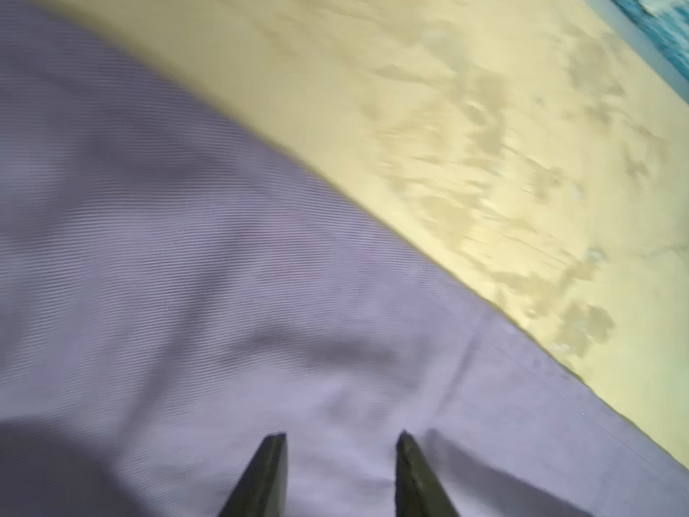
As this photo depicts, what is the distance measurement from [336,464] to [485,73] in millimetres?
231

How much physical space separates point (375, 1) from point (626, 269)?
265 millimetres

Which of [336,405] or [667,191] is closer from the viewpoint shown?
[336,405]

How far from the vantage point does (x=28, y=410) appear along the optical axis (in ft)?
0.484

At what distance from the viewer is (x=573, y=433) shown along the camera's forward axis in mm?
279

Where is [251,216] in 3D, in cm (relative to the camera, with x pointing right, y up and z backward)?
(-4.5, 1.9, -17.4)

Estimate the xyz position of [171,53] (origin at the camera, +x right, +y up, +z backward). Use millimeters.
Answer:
(-75, 83, -155)

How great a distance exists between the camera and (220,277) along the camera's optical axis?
0.171 meters

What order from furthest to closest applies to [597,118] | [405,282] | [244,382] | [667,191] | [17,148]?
[667,191], [597,118], [405,282], [244,382], [17,148]

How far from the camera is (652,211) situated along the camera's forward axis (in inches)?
11.57

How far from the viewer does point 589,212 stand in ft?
0.871

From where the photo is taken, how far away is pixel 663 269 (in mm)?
306

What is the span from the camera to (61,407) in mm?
152

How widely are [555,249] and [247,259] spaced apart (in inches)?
8.27

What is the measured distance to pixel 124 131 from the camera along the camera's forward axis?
151mm

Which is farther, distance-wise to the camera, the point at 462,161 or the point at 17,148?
the point at 462,161

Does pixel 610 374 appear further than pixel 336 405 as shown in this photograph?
Yes

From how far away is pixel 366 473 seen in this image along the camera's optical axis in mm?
211

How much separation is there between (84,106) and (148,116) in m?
0.023

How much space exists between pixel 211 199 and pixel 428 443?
18.4cm

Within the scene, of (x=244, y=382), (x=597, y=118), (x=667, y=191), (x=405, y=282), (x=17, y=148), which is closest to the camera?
(x=17, y=148)

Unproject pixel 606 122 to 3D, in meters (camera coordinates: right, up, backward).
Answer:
(0.191, 0.093, -0.264)

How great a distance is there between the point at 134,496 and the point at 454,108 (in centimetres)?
24.8
